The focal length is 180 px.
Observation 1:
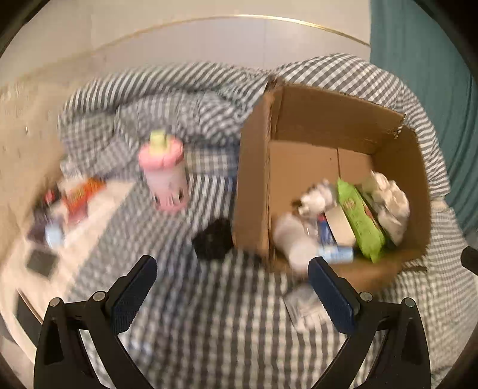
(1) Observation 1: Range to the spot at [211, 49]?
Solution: roughly 86.7 centimetres
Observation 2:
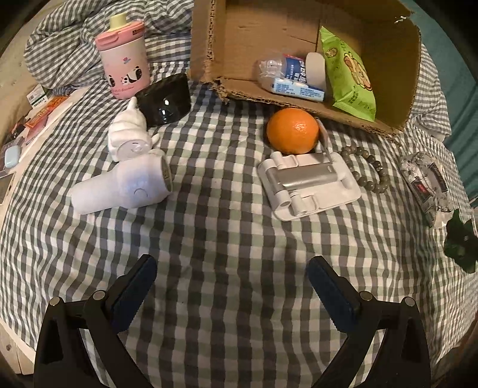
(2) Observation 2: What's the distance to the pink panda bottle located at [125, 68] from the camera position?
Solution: roughly 19.6 centimetres
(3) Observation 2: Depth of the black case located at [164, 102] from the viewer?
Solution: roughly 17.9 centimetres
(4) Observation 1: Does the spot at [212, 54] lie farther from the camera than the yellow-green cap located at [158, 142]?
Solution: yes
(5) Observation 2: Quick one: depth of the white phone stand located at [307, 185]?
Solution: roughly 15.4 centimetres
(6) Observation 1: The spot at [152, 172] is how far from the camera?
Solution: roughly 29.0 centimetres
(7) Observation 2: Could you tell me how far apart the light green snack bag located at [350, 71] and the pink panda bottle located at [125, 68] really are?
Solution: roughly 32.3 centimetres
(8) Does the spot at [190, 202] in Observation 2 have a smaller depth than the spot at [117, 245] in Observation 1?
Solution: yes
